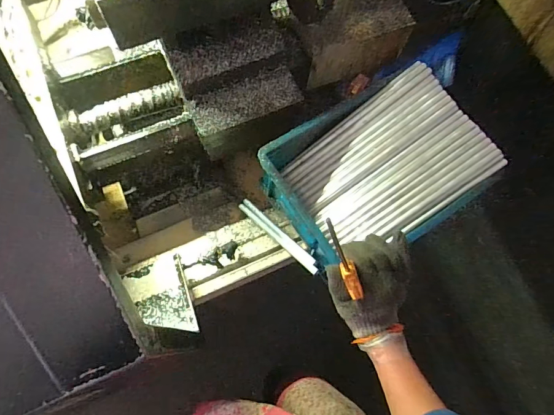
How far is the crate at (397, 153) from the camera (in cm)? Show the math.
Edge pixels: (295, 231), (480, 126)
Real size ≈ 36.8 cm
Size in pixels = √((480 − 295)² + (231 − 126)²) = 213 px
Focal length ≈ 370 px
Depth = focal length × real size ÷ size in pixels = 370 × 36.8 ÷ 213 = 63.9 cm
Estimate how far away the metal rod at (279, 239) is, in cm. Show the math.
Edge pixels: (241, 203), (318, 271)
Real size ≈ 19.1 cm
Size in pixels = √((318 − 241)² + (271 − 203)²) = 103 px
Depth = focal length × real size ÷ size in pixels = 370 × 19.1 ÷ 103 = 68.6 cm
